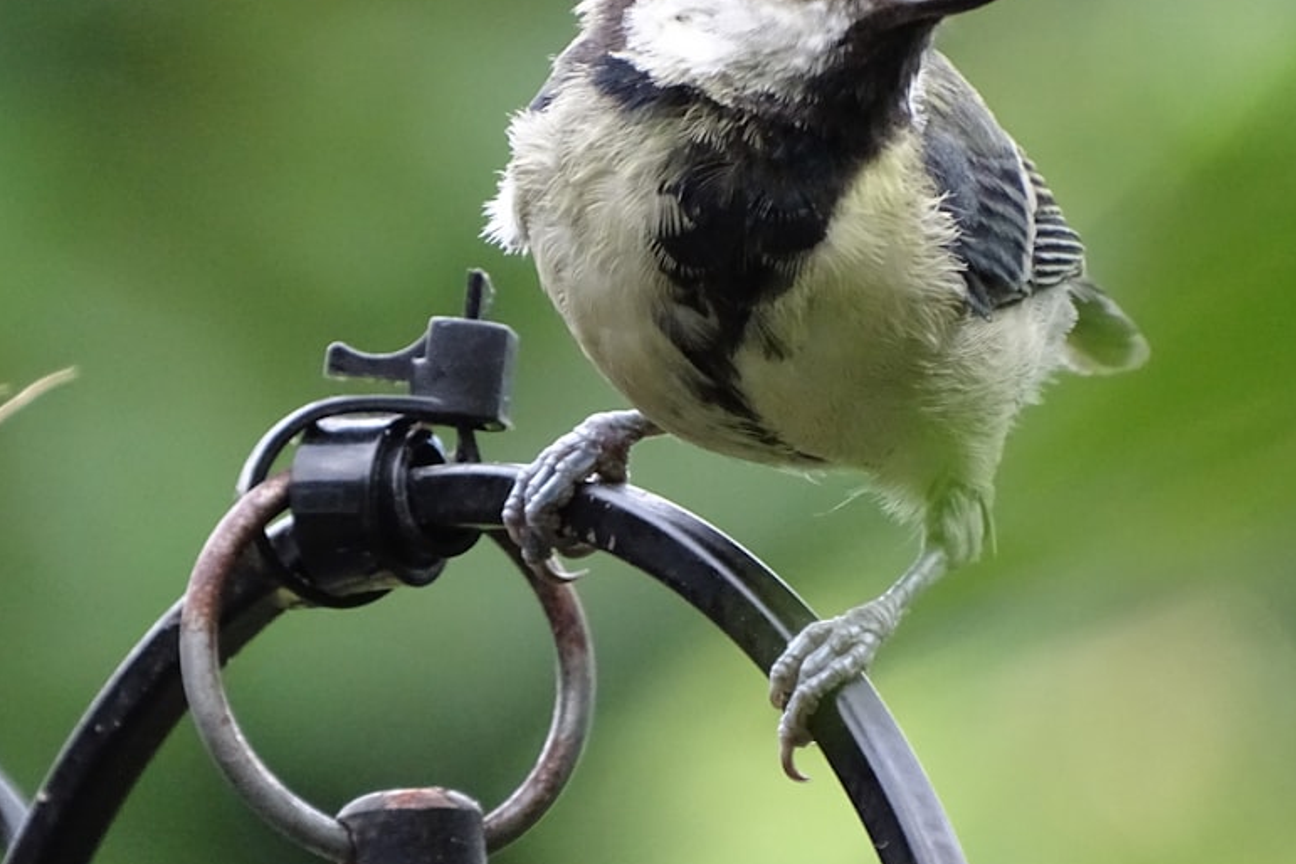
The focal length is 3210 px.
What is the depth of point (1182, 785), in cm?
39.9
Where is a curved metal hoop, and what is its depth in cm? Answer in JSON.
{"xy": [258, 770], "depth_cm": 27.3}
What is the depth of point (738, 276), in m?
0.33
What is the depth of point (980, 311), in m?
0.37
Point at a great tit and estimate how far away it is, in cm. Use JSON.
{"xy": [795, 226], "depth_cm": 33.2}
